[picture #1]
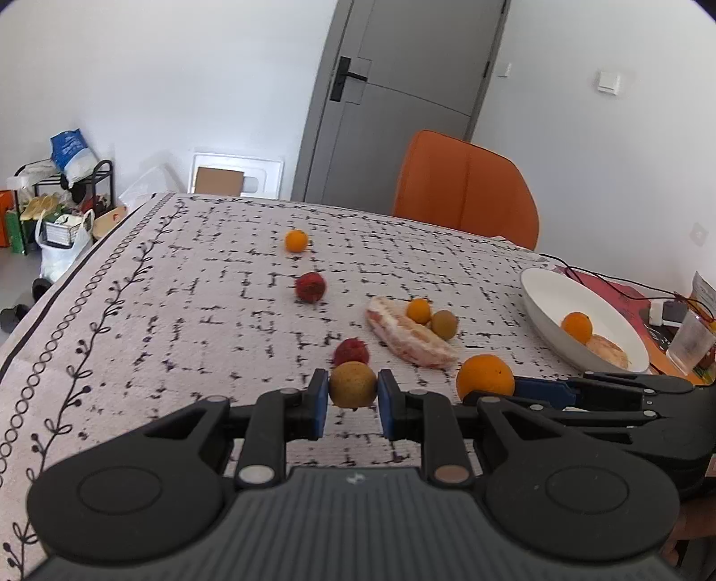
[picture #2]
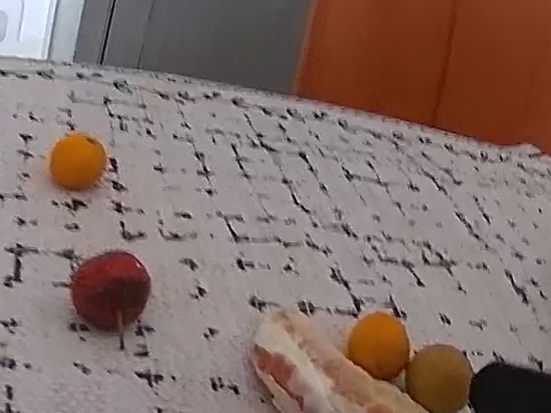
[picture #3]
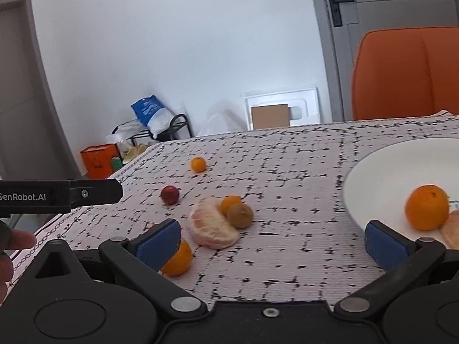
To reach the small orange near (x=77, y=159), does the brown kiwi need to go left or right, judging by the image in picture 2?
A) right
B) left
B) left

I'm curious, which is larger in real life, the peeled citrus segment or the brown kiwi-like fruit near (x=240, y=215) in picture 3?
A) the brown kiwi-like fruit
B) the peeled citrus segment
B) the peeled citrus segment

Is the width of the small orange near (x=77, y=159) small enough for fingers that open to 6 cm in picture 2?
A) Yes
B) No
A) Yes

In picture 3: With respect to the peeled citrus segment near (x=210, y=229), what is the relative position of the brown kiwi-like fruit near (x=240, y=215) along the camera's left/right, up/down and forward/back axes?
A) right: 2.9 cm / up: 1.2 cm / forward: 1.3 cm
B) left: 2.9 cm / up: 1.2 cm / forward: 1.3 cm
A) right: 2.9 cm / up: 1.2 cm / forward: 1.3 cm

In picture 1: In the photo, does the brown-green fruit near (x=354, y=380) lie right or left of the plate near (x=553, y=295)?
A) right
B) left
B) left

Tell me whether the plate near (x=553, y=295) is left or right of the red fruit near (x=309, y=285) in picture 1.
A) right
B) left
A) right

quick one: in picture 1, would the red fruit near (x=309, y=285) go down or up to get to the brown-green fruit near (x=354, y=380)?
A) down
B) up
A) down

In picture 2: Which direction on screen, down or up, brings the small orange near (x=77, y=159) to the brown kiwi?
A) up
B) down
B) down

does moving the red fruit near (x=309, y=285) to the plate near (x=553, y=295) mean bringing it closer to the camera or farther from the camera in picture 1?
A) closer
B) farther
B) farther

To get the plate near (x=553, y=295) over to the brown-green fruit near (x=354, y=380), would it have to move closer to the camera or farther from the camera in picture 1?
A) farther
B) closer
B) closer

